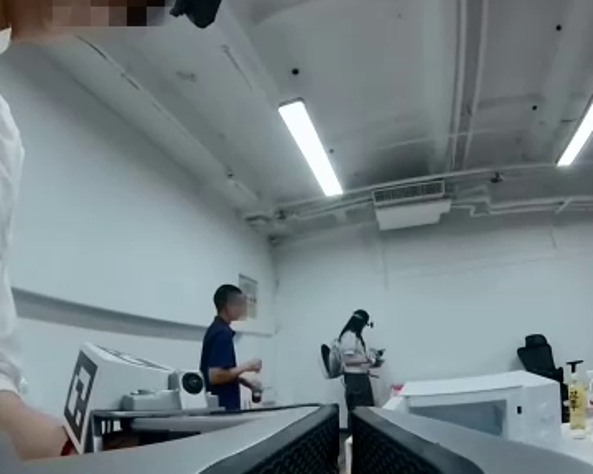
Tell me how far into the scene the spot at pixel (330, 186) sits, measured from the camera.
2.55m
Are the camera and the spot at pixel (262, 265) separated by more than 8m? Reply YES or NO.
NO
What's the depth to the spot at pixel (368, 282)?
3.28m
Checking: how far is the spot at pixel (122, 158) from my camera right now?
1.99m
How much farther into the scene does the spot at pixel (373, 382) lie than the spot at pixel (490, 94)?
0.71m
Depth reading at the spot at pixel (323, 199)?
3.40m
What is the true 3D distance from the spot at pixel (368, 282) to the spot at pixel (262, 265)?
1.54m
